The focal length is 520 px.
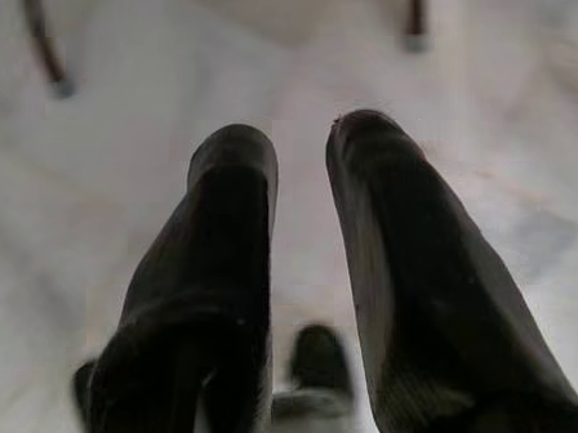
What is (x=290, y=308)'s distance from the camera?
0.626 metres

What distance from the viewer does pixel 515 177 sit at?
2.004 ft

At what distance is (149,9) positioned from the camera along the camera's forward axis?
73.3 cm

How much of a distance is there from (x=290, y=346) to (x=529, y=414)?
0.567 m

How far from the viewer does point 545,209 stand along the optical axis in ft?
1.998

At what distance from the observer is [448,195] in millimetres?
95

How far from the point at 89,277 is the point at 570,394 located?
64.7cm

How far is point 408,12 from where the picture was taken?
1.985ft

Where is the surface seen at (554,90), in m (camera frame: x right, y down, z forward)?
(0.325, -0.154, 0.617)

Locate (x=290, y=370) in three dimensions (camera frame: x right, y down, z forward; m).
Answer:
(0.002, 0.179, 0.620)

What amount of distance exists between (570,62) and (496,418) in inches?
26.75

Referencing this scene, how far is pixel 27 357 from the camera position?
0.663m

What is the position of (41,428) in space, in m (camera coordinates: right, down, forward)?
(-0.305, 0.260, 0.658)

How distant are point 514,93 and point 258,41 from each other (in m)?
0.345

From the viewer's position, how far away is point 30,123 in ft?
2.358

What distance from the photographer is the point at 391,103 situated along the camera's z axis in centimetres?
62.8

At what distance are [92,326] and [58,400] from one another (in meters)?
0.099

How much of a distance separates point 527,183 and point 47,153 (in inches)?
24.57
